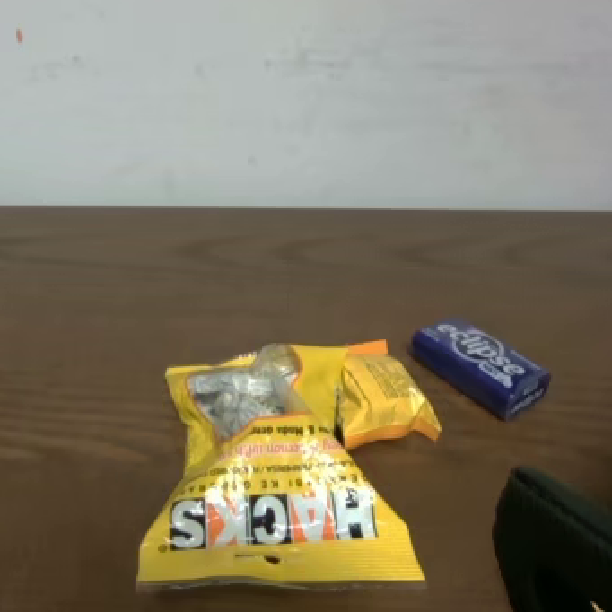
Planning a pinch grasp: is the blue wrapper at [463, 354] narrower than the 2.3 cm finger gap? No
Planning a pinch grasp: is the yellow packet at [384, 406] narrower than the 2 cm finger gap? No
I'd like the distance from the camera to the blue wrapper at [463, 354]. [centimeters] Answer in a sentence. Relative to the camera, the blue wrapper at [463, 354] sits at a depth of 35.9 cm.
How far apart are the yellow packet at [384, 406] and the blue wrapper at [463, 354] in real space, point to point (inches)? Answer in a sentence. The distance separating the yellow packet at [384, 406] and the blue wrapper at [463, 354] is roughly 3.0 in.
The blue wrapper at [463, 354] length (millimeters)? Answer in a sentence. Judging from the image, the blue wrapper at [463, 354] is about 76 mm long.
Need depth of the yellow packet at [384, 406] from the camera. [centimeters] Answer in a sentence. The yellow packet at [384, 406] appears at a camera distance of 31.7 cm.
